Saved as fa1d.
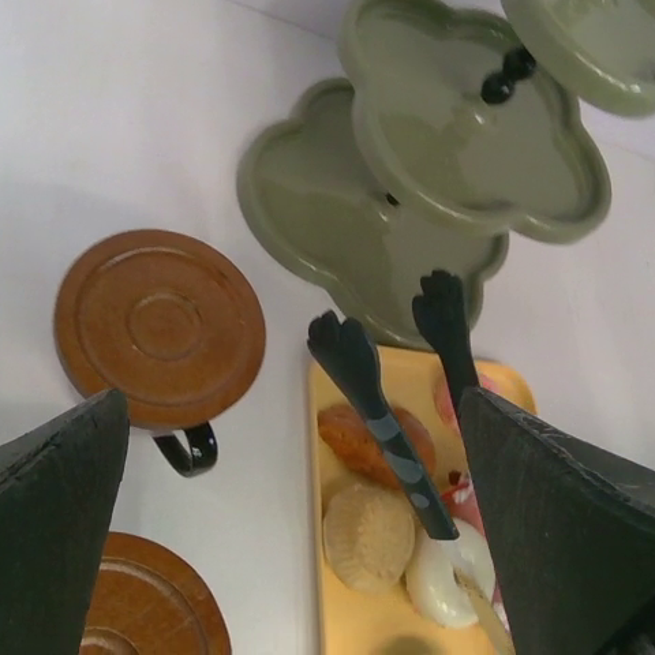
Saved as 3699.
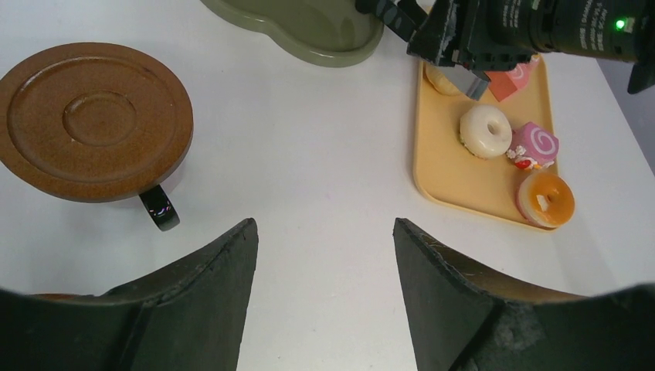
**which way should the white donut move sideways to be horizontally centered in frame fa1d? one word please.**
left

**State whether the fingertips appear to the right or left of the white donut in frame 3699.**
left

